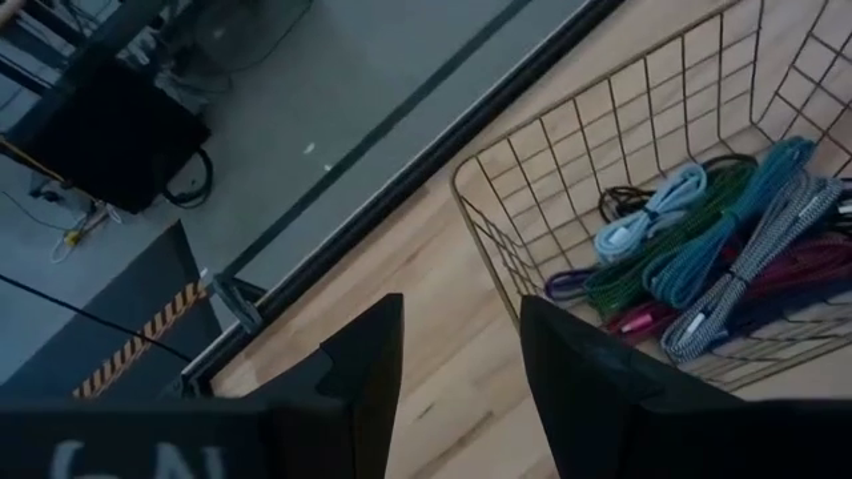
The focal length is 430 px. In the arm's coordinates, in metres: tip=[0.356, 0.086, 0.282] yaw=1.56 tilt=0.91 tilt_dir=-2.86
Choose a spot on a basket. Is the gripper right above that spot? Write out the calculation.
Basket: pixel (738, 85)
Where the gripper would land: (569, 431)
Gap right in the image ≈ 0.201 m
Gap up in the image ≈ 0.291 m
Image right, in the arm's axes = (cos(yaw), sin(yaw)) = (cos(1.56), sin(1.56)) = (0.011, 1.000)
Image up, in the arm's axes = (-sin(yaw), cos(yaw)) = (-1.000, 0.011)
Move = gap right × image right + gap up × image up = 0.201 × (0.011, 1.000) + 0.291 × (-1.000, 0.011) = (-0.289, 0.204) m
Goal = tip + move = (0.356, 0.086) + (-0.289, 0.204) = (0.067, 0.290) m
Distance to move = √((-0.289)² + 0.204²) = 0.354 m
Lined up (within 0.02 m)? 0.354 ≥ 0.02, so no
